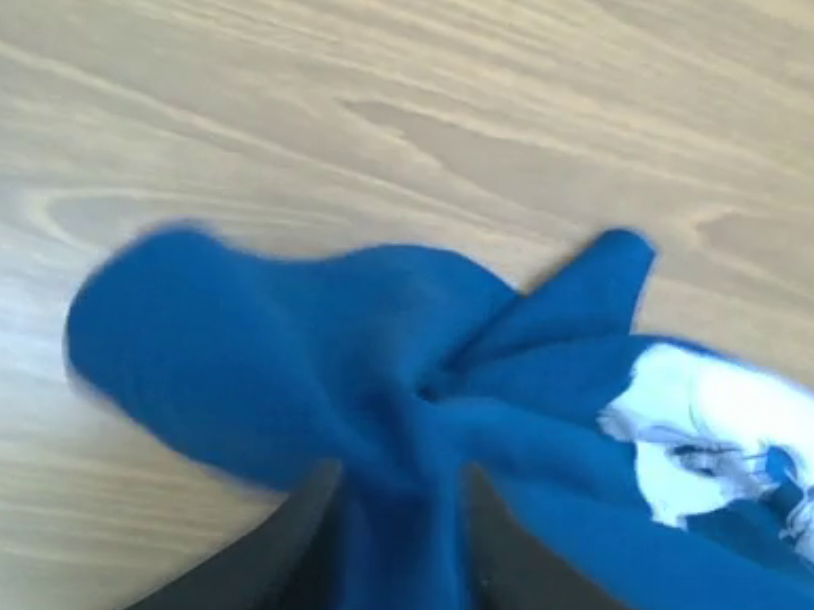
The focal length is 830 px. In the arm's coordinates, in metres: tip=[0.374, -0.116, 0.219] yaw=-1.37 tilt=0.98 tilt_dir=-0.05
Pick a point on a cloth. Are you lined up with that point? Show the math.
Cloth: at (706, 488)
Where the gripper would land if it went straight down: (250, 453)
Offset right in the picture: about 0.204 m
Offset up in the picture: about -0.018 m
Picture right, in the arm's axes = (cos(yaw), sin(yaw)) = (cos(-1.37), sin(-1.37)) = (0.199, -0.980)
Picture up, in the arm's axes = (-sin(yaw), cos(yaw)) = (0.980, 0.199)
Move = offset right * picture right + offset up * picture up = 0.204 * (0.199, -0.980) + (-0.018) * (0.980, 0.199) = (0.023, -0.204) m
Goal = tip + move = (0.374, -0.116) + (0.023, -0.204) = (0.397, -0.320) m
Distance to move = sqrt(0.023^2 + (-0.204)^2) = 0.205 m
Lined up (within 0.02 m)? 0.205 >= 0.02, so no
